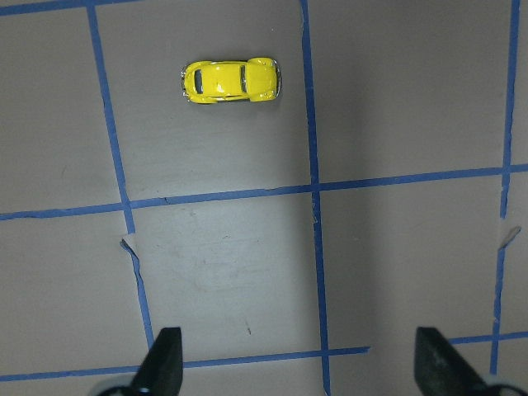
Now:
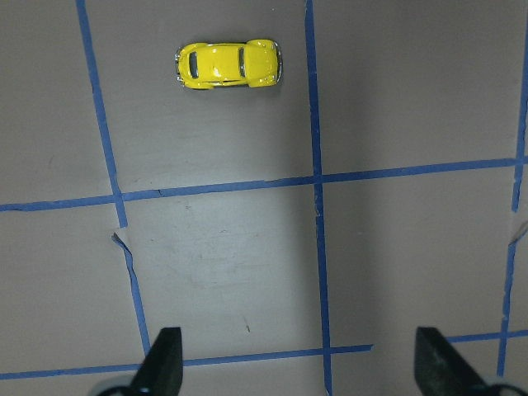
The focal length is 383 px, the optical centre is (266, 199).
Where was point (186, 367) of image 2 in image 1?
[188, 369]
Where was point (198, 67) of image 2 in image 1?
[202, 83]
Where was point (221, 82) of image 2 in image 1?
[224, 97]
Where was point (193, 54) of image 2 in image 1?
[198, 71]
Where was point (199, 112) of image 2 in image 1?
[203, 125]
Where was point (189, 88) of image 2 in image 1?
[194, 103]
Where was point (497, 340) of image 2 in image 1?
[490, 342]
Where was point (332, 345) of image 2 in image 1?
[330, 347]
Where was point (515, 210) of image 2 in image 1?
[503, 217]
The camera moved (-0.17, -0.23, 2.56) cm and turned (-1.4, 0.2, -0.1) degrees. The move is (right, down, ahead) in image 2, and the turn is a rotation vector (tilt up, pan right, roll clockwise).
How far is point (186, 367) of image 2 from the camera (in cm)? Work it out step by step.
Same point in image 1: (188, 369)
Lens distortion: small
Without the rotation = (188, 369) rotated by (1.4, -0.2, 0.1) degrees = (187, 358)
Parallax in y = 358 - 367 = -9 px, too small to triangulate
Depth by eye ≈ 52.8 cm
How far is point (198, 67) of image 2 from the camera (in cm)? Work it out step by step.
Same point in image 1: (202, 83)
Lens distortion: small
Without the rotation = (202, 83) rotated by (1.4, -0.2, 0.1) degrees = (200, 73)
Parallax in y = 73 - 67 = 6 px, too small to triangulate
Depth by eye ≈ 39.5 cm
